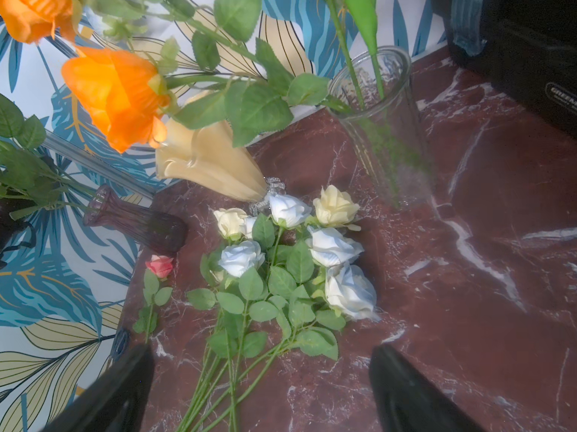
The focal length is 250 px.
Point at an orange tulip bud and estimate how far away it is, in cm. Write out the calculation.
Location: (109, 76)
Edge pixels: (91, 116), (156, 70)
Size in pixels = √((156 - 91)² + (116 - 70)²) = 80 px
Real size ≈ 5.1 cm
Depth = focal length · real size / size in pixels = 250 · 5.1 / 80 = 15.9 cm
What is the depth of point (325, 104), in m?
0.25
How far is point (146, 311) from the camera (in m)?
0.64
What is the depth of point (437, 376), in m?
0.28
